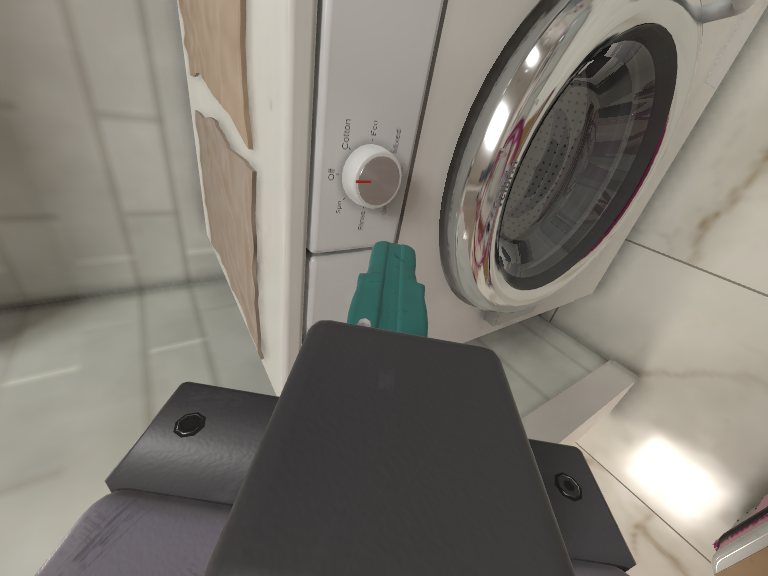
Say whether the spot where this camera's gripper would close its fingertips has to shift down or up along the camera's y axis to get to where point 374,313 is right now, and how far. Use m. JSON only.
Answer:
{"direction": "down", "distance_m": 0.025}

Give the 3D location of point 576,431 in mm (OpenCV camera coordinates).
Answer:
(399, 297, 660)

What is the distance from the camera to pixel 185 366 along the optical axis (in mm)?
615

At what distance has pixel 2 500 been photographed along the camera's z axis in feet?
1.307

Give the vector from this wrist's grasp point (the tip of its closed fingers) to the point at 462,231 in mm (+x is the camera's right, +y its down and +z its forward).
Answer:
(84, -48, 193)

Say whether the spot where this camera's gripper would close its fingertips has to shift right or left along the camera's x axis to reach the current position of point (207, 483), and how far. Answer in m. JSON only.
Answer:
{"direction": "left", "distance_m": 0.031}

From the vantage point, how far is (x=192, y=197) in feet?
2.434

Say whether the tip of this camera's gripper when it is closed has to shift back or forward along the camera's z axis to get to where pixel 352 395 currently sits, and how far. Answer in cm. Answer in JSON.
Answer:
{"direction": "back", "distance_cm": 12.9}

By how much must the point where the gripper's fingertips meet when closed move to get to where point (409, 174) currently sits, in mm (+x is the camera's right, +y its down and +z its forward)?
(21, -97, 149)

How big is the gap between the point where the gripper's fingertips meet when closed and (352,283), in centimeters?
18.0

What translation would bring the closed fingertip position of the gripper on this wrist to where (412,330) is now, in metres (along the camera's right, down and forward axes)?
(0.005, 0.030, -0.064)

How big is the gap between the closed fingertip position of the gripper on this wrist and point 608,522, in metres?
0.132

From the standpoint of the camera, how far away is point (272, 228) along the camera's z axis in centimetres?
30.0

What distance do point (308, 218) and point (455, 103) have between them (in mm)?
176

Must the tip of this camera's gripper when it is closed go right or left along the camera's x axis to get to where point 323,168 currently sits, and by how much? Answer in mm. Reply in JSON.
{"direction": "left", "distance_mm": 54}

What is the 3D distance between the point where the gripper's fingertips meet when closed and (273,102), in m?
0.170

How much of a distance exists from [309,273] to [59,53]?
25.01 inches

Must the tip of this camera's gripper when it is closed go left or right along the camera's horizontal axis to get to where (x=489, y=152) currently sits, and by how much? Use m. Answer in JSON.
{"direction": "right", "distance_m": 0.099}

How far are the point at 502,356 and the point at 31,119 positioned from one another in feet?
3.439

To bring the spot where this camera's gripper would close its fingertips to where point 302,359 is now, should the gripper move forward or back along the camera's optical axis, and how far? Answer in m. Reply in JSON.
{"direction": "back", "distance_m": 0.125}
